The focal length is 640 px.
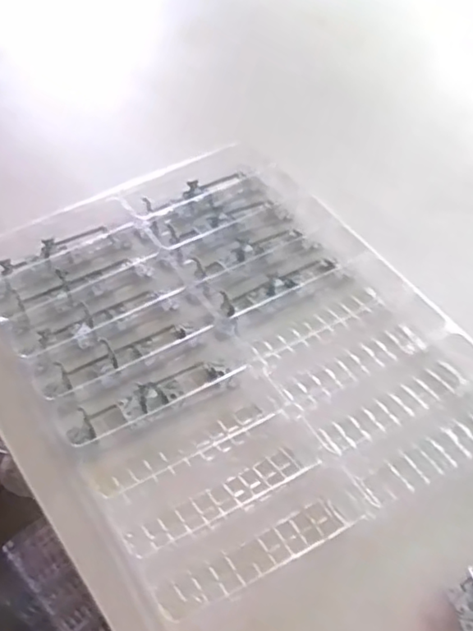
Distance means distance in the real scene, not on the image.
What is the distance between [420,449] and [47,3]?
901 mm

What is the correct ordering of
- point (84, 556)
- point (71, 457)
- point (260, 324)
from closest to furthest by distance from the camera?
1. point (84, 556)
2. point (71, 457)
3. point (260, 324)

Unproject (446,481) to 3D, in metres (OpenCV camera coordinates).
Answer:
(0.157, 0.127, 0.485)

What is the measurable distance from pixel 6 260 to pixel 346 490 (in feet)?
1.24

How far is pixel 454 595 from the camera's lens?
0.42m

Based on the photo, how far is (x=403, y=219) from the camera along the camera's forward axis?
681 mm

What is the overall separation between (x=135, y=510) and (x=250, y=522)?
0.284ft

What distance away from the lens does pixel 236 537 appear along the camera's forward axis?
451 mm

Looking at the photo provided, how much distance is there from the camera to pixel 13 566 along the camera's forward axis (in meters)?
1.08

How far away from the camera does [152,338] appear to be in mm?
577

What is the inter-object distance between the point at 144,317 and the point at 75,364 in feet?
0.26

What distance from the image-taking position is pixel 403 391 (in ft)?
1.79

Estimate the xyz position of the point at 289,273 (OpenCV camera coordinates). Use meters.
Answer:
(0.050, -0.038, 0.641)

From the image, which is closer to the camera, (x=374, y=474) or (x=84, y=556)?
(x=84, y=556)

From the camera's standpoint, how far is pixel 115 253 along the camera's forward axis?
2.123ft

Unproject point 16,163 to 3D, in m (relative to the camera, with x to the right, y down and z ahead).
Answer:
(-0.253, -0.172, 0.742)

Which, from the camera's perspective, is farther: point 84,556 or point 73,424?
point 73,424

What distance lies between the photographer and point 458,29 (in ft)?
3.04

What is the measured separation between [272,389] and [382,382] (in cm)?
9.5

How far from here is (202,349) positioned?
57.2 centimetres

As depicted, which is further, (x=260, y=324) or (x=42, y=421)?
(x=260, y=324)

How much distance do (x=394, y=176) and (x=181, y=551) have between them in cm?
47.7

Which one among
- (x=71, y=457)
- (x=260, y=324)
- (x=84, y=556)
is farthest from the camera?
(x=260, y=324)
